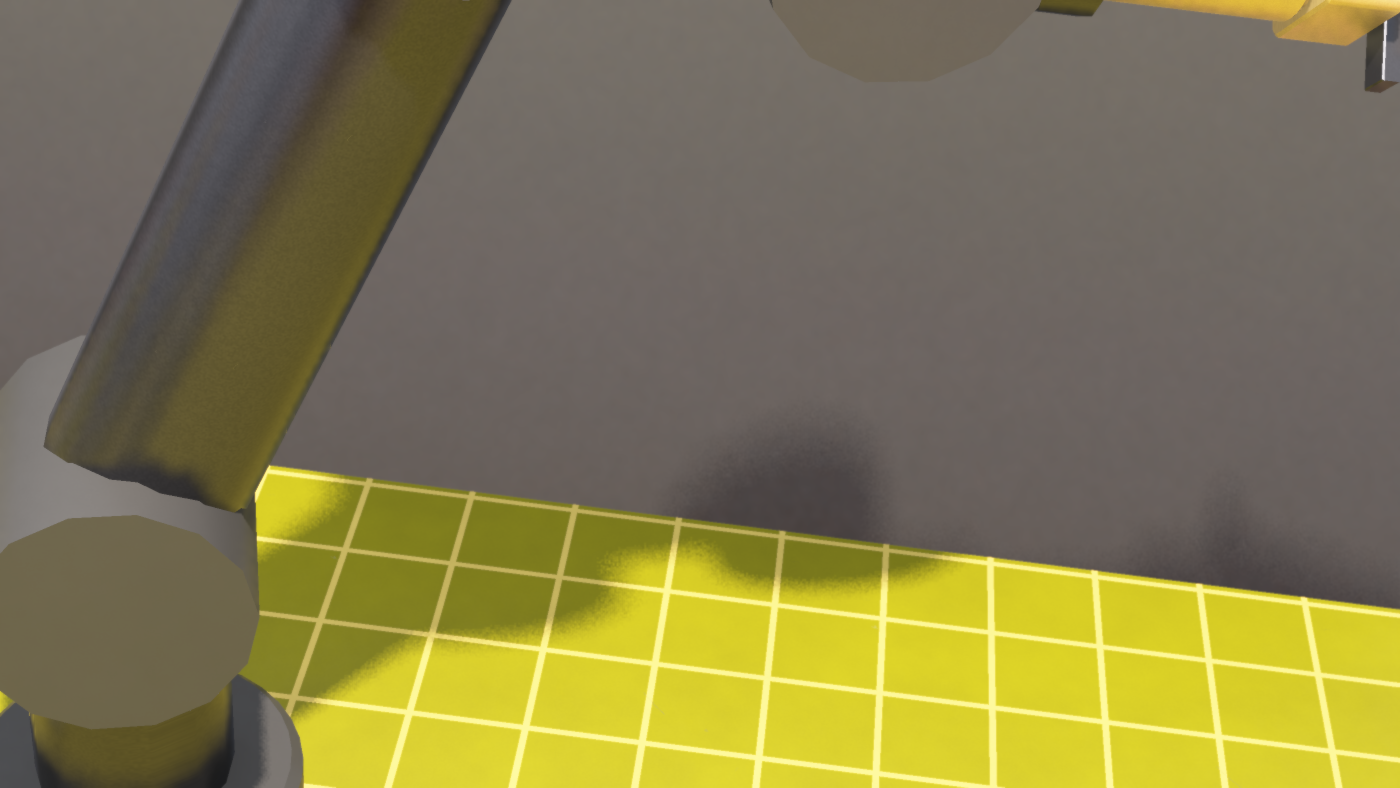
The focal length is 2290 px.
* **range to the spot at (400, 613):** 931 mm
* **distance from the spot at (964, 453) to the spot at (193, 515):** 572 mm
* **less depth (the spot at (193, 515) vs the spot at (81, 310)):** the spot at (193, 515)
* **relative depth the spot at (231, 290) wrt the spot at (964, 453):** -528 mm
